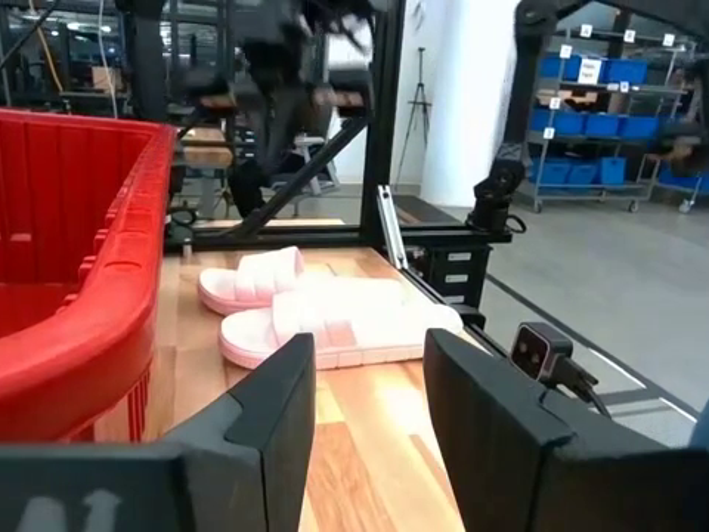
Input: Hey, which is nearer the camera, the surface at (560, 415) or the surface at (395, 111)?
Output: the surface at (560, 415)
Input: Where along the depth axis is the surface at (151, 76), counting from the camera?
Output: ~65.7 cm
Input: Which has the lower depth value, the surface at (279, 141) or the surface at (497, 183)?
Output: the surface at (279, 141)
Input: What's the distance from my viewpoint to the surface at (458, 296)?
Output: ~103.0 cm
